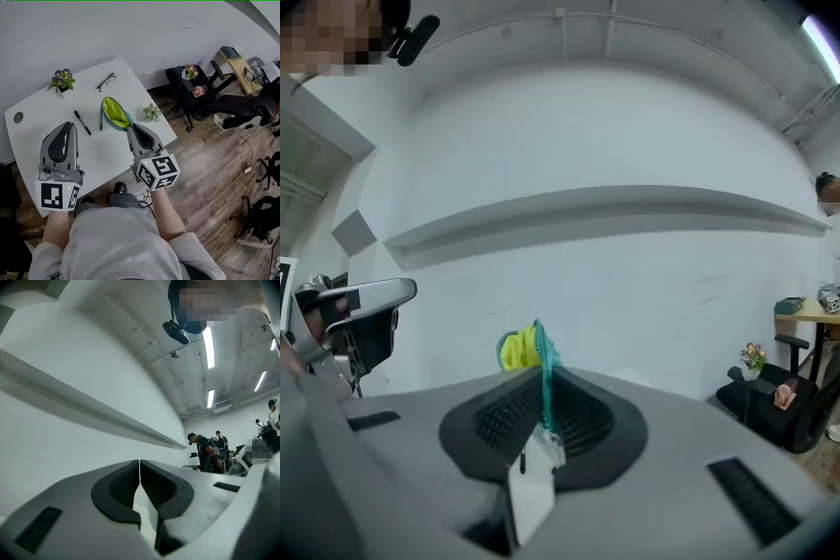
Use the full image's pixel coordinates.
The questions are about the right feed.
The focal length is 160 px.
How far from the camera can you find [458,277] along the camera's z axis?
72.6 centimetres

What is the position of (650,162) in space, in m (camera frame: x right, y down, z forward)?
(0.410, -0.524, 0.610)

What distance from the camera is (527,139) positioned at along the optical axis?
63.6cm

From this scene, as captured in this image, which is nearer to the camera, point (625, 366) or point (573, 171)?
point (573, 171)

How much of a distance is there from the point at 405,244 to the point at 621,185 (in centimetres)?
113.8

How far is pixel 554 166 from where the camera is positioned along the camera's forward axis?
61.1 centimetres

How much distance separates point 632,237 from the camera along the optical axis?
733 mm

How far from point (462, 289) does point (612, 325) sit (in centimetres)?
71.2

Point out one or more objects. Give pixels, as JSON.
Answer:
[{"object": "pouch", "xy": [523, 350]}]

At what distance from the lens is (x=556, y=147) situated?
0.62 metres

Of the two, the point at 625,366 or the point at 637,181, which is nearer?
the point at 637,181

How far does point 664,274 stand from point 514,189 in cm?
75.4

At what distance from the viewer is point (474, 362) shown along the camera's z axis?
678mm

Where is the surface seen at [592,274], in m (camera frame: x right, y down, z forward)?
(0.140, -0.021, 0.715)

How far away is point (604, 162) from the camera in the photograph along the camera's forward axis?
2.004 ft

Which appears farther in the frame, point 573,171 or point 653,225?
point 653,225

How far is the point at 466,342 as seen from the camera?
69.0 cm

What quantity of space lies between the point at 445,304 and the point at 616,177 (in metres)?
0.97
